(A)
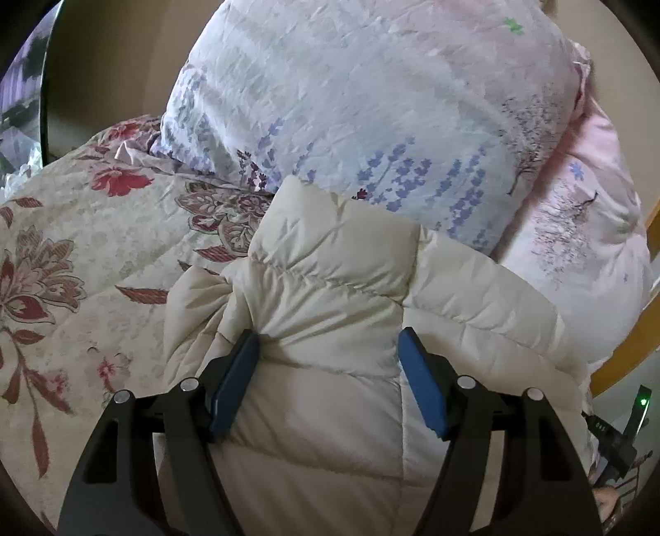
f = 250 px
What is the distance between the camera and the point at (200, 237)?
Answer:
172 mm
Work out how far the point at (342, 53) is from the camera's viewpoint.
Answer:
142 mm
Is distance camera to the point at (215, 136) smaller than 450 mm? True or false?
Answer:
true
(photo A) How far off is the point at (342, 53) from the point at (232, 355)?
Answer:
209 mm
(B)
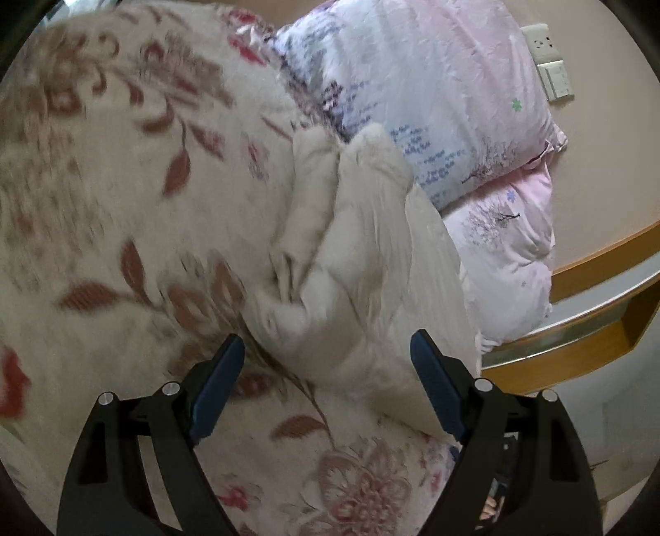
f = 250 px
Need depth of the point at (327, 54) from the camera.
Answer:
245 mm
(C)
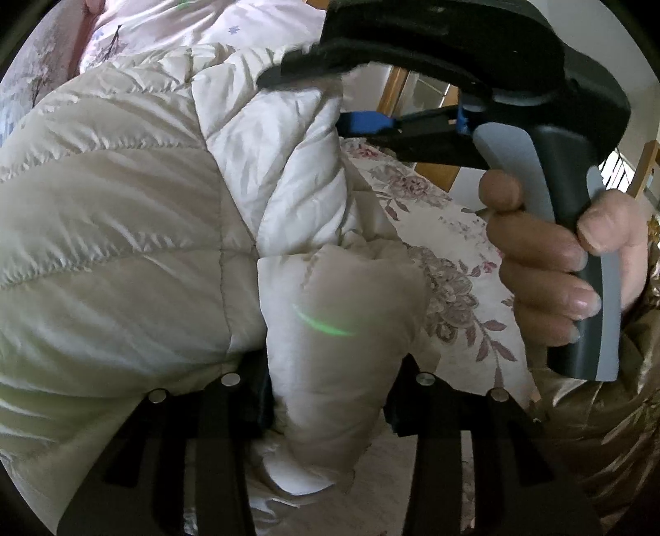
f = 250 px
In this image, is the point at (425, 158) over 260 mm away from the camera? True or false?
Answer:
false
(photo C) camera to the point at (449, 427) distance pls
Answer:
55 mm
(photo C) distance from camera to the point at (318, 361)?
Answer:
73 mm
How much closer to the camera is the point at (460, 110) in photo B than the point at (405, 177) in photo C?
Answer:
206 mm
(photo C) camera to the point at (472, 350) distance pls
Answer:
197 mm
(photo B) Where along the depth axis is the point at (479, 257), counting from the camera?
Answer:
419 mm
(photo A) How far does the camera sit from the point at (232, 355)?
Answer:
90 mm
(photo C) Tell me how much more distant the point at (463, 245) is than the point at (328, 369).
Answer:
266 mm
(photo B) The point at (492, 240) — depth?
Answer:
405 mm
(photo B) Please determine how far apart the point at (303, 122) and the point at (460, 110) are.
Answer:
225 mm
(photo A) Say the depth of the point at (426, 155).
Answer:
176 mm
